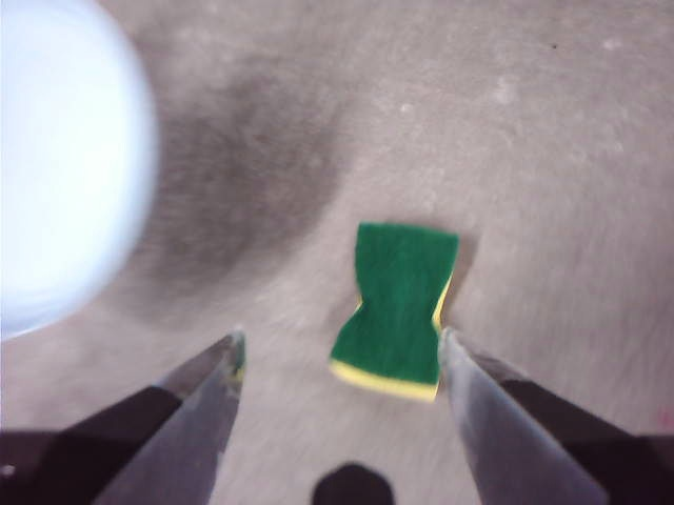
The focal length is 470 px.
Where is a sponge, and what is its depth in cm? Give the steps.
Pixel: (384, 351)
Edges: (380, 390), (408, 225)
Span in the image = √((408 − 380)² + (390 − 225)²) = 167 px
Actual span ≈ 10.4 cm
Distance from the camera = focal length × actual span / span in the image = 470 × 10.4 / 167 = 29.3 cm
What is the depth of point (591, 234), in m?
0.314
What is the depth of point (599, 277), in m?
0.304
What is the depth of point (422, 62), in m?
0.395
